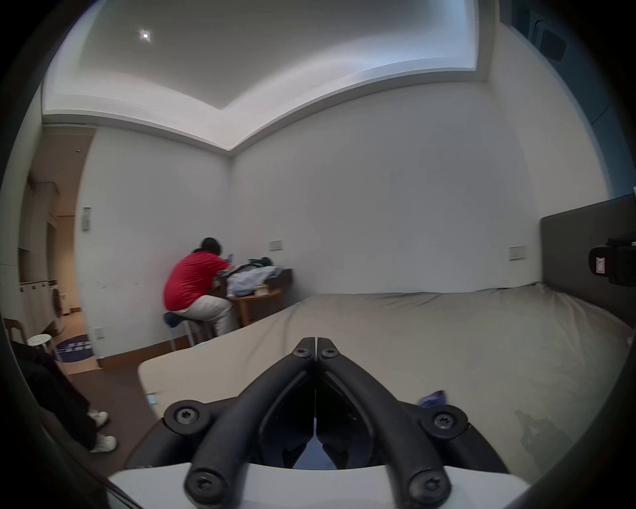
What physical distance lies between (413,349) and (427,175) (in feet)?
4.10

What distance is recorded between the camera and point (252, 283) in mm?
1313

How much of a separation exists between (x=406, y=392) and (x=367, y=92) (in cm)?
215.2

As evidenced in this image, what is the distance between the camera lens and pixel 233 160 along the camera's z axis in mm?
2260

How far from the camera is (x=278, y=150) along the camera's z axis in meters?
1.87

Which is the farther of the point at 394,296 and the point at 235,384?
the point at 394,296

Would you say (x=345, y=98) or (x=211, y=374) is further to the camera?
(x=345, y=98)

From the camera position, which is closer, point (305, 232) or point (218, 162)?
point (305, 232)

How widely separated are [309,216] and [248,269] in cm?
72.4

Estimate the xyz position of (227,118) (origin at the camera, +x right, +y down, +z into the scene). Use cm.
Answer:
(-113.7, -170.8, 176.4)

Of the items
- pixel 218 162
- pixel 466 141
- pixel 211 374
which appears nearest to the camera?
pixel 211 374

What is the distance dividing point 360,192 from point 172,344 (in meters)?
2.32

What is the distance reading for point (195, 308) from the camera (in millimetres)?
1243

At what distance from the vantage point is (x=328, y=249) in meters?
1.66

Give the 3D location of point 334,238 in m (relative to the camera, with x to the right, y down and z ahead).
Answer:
(0.138, -0.146, 1.625)

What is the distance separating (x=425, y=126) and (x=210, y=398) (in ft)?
6.73

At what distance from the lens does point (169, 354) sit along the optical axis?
57.6 centimetres

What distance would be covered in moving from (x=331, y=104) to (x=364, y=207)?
3.789 feet

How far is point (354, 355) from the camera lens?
610mm

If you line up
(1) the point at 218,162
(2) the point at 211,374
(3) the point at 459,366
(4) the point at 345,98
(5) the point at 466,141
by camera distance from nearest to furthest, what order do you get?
1. (3) the point at 459,366
2. (2) the point at 211,374
3. (5) the point at 466,141
4. (4) the point at 345,98
5. (1) the point at 218,162

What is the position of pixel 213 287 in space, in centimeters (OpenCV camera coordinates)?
(-94.9, 28.4, 151.9)

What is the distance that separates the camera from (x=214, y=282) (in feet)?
4.96

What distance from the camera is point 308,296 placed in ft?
5.86
